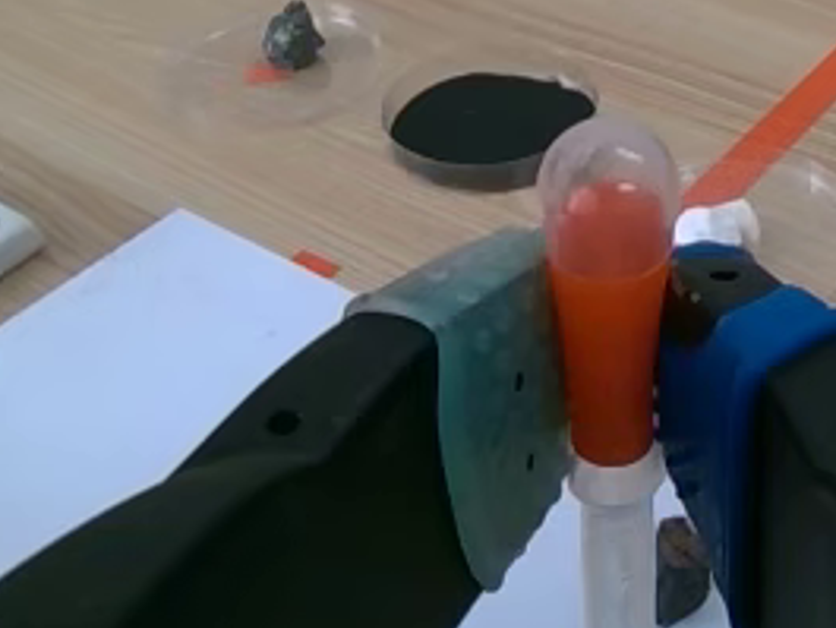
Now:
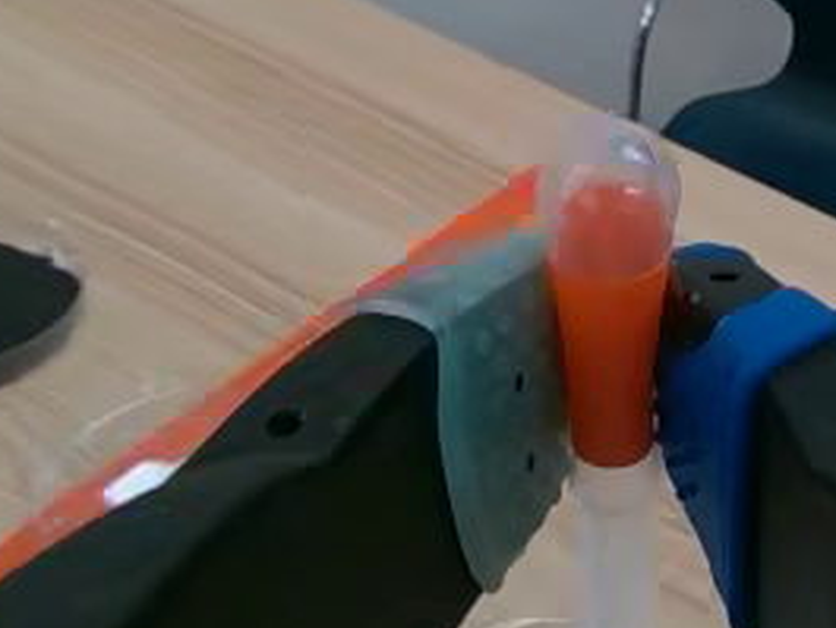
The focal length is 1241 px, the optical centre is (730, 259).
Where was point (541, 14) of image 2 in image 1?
out of view
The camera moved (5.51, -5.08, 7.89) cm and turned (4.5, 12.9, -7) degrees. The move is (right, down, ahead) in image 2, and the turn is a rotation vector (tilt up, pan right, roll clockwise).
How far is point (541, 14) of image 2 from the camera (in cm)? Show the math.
In image 1: out of view, so can't triangulate
Depth by eye ≈ 127.9 cm
